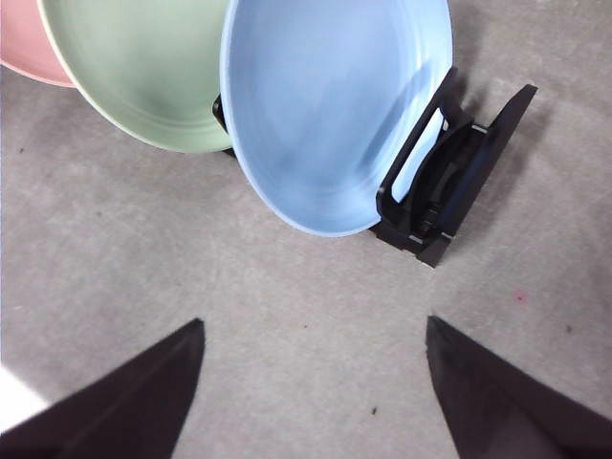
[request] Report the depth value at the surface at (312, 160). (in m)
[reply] 0.296 meters
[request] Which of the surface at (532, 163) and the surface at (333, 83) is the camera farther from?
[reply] the surface at (532, 163)
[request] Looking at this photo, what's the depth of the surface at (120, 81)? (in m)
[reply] 0.299 meters
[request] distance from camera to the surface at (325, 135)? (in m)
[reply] 0.300 meters
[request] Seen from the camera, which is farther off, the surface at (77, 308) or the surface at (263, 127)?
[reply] the surface at (77, 308)
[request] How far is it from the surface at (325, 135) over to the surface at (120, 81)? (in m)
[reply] 0.146 meters
